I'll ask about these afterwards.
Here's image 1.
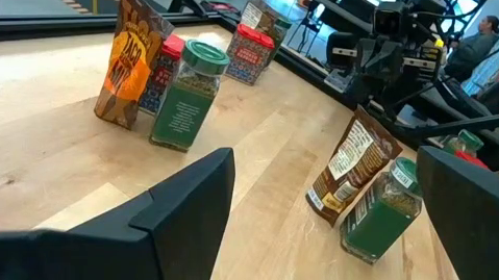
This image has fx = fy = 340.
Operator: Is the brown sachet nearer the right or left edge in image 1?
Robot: Right.
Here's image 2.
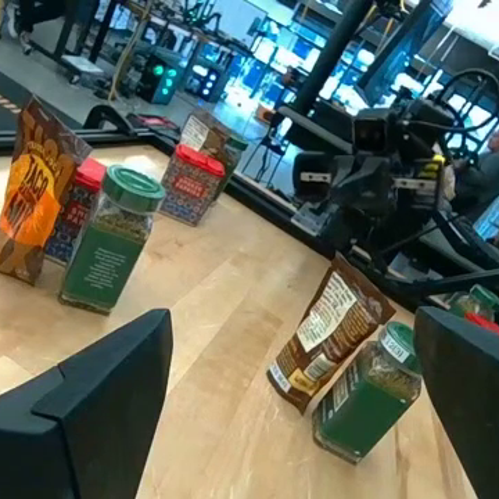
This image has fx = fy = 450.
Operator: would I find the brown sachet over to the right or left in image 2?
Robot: Right.
